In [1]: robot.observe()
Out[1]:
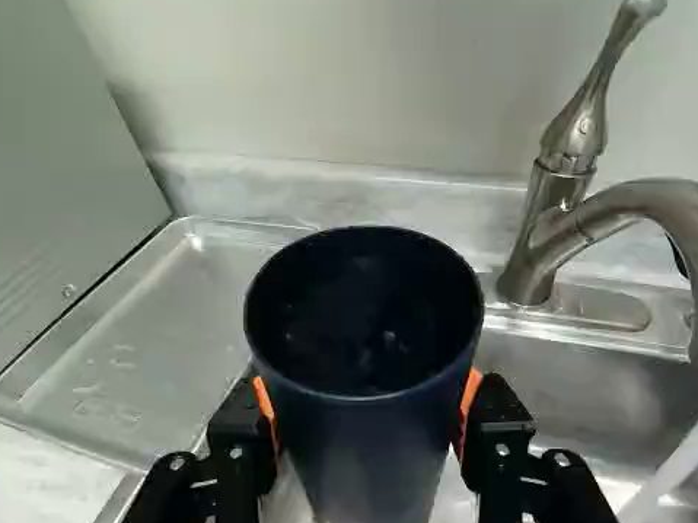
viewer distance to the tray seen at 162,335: 399 millimeters
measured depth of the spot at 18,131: 343 millimeters
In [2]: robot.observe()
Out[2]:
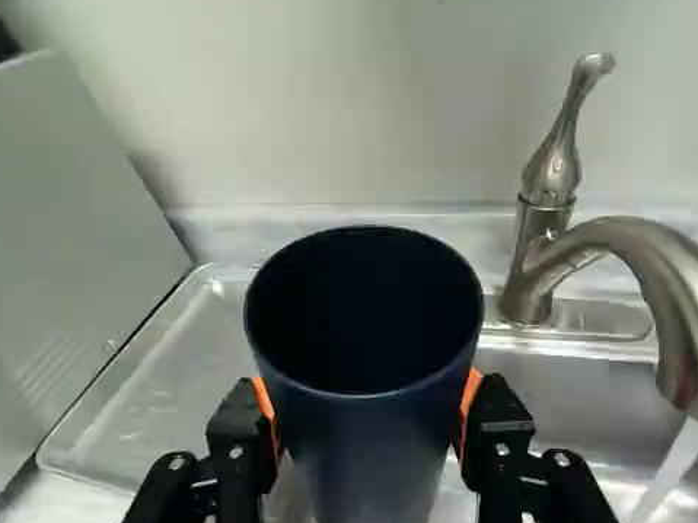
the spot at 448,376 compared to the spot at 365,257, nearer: the spot at 448,376
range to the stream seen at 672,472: 173 millimeters
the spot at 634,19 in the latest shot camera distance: 313 millimeters
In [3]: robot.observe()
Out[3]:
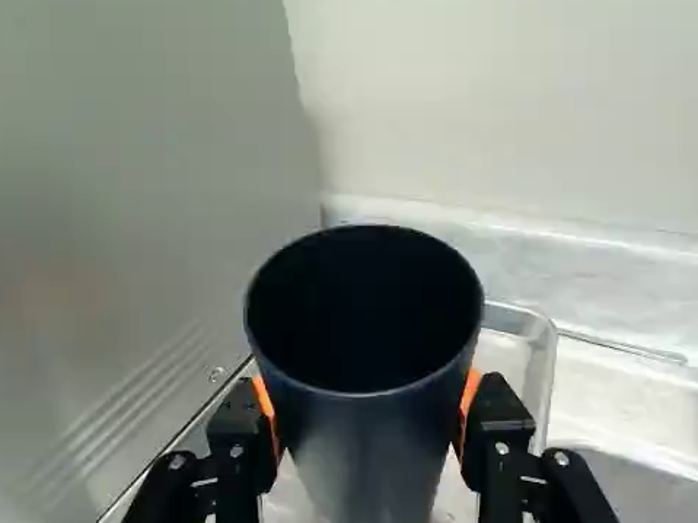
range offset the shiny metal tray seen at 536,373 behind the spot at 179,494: 166 millimeters
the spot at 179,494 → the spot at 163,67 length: 209 millimeters
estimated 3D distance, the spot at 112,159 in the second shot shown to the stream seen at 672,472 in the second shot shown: 588 millimeters
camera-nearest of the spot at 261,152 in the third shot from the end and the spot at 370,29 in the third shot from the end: the spot at 370,29 in the third shot from the end
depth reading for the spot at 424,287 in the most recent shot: 136 millimeters
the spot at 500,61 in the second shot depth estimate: 360 millimeters
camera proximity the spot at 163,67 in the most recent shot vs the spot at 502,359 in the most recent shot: the spot at 163,67 in the most recent shot
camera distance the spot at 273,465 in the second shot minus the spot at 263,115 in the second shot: -328 millimeters
